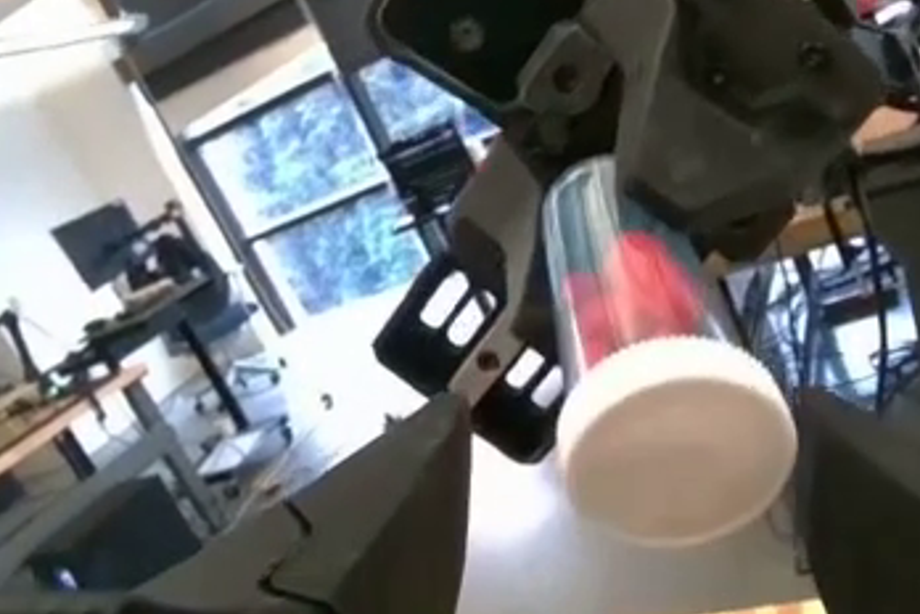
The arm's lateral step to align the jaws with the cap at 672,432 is 4 millimetres right.
